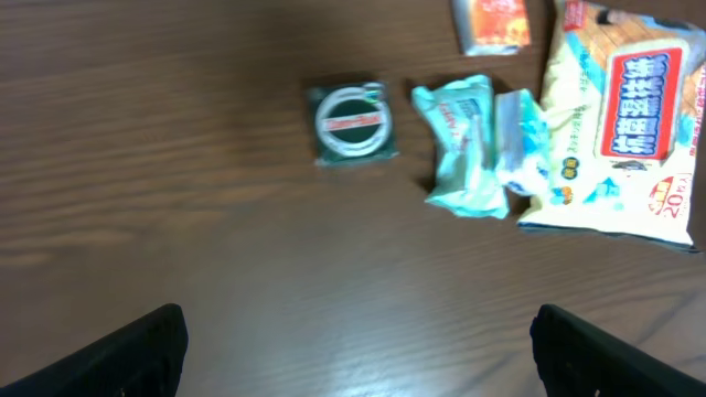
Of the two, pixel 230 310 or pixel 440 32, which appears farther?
pixel 440 32

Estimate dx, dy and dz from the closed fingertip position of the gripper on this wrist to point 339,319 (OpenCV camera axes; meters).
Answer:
(-0.013, 0.067, 0.205)

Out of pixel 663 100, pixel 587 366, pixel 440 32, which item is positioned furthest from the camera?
pixel 440 32

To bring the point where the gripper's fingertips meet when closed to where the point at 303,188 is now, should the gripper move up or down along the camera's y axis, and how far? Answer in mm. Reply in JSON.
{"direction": "up", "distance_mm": 43}

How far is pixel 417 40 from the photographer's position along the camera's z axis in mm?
323

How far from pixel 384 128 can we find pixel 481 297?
171 millimetres

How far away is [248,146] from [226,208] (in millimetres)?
55

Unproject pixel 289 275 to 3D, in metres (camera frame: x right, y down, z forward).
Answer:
(-0.055, 0.063, 0.298)

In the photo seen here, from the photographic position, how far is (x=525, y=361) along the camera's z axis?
31.7 centimetres

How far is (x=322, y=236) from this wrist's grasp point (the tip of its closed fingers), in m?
0.210

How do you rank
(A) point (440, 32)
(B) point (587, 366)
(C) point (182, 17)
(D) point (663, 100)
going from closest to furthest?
(B) point (587, 366) < (D) point (663, 100) < (C) point (182, 17) < (A) point (440, 32)

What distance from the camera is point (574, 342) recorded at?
77 mm

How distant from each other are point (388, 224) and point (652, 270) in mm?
260

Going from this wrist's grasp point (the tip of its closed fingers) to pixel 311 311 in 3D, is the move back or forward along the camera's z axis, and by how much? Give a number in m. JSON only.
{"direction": "forward", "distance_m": 0.203}

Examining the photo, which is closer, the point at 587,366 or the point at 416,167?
the point at 587,366

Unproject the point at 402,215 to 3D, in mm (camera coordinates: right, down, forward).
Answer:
(40, 14, 312)

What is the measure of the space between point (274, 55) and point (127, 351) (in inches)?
11.10

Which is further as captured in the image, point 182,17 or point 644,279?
point 644,279

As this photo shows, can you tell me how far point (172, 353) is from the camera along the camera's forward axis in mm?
89

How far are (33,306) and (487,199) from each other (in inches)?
14.35

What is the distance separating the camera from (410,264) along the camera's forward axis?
1.019 ft

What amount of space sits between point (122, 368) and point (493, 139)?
284mm

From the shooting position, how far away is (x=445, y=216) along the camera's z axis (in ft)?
1.038

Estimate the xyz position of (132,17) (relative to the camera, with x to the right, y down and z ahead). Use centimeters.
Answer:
(-18.6, -15.2, 29.5)

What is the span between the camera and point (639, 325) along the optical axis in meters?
0.333

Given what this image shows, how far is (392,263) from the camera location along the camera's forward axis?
30.9 cm

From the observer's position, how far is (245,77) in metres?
0.303
